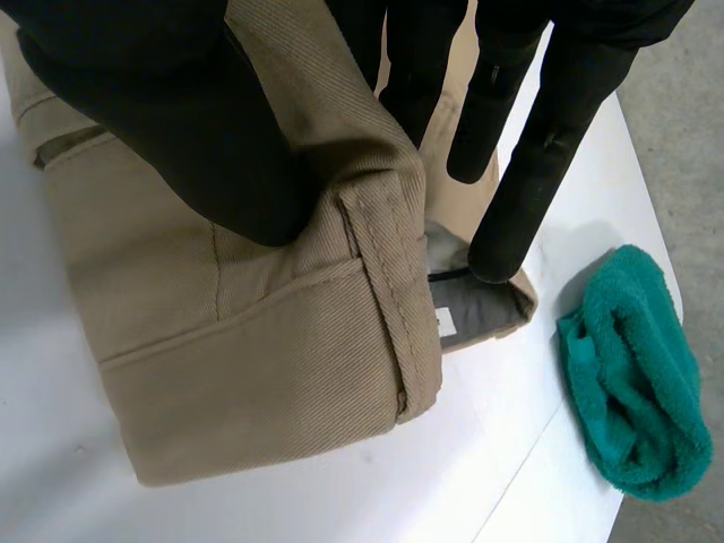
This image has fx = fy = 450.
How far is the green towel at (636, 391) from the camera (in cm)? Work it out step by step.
Physical size ≈ 17.7 cm
Edges: (596, 270), (672, 497)
Size in the image = √((672 - 596)² + (497 - 270)²) = 239 px
Depth = focal length × physical size / size in the image = 450 × 17.7 / 239 = 33.3 cm
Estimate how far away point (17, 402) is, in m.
0.14
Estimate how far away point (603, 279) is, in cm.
35.0
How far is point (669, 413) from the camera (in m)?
0.32
